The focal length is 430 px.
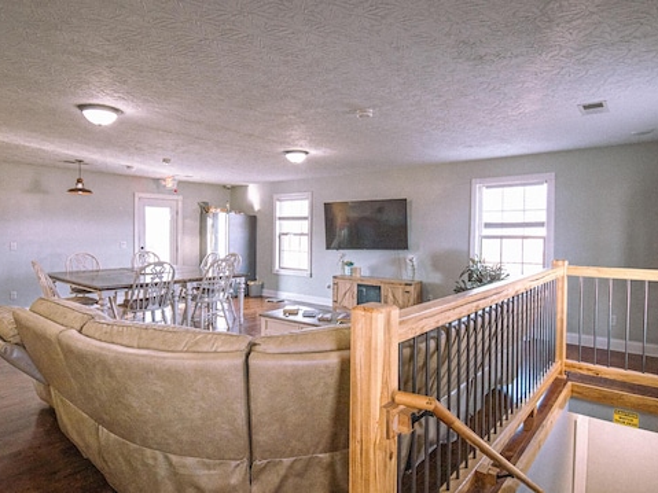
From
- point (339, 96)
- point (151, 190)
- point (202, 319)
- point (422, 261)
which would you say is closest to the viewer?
point (339, 96)

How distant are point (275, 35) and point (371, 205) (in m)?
4.79

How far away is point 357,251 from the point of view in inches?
284

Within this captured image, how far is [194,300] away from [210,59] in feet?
12.8

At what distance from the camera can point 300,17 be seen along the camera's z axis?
6.47ft

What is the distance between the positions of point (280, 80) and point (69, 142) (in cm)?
317

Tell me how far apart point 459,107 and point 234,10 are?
6.76 ft

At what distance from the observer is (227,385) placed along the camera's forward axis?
1624 millimetres

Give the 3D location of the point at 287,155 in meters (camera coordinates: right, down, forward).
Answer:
(-0.50, -1.09, 5.13)

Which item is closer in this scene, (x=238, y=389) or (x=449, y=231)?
(x=238, y=389)

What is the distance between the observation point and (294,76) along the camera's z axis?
2.70 m

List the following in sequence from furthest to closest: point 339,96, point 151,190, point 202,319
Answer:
point 151,190 → point 202,319 → point 339,96

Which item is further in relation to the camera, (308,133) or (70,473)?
(308,133)

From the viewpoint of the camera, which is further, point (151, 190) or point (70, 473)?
point (151, 190)

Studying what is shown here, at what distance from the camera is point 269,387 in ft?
5.34

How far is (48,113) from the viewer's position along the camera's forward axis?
139 inches

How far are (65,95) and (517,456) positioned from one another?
3.92 meters

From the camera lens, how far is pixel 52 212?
6.59 meters

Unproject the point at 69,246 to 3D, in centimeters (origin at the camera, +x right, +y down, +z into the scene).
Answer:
(-421, 0, 678)

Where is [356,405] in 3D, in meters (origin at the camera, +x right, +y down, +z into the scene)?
(0.08, 0.50, 1.35)

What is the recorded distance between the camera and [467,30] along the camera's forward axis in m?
2.11

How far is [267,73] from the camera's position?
8.72 feet

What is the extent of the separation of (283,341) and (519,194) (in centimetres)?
483
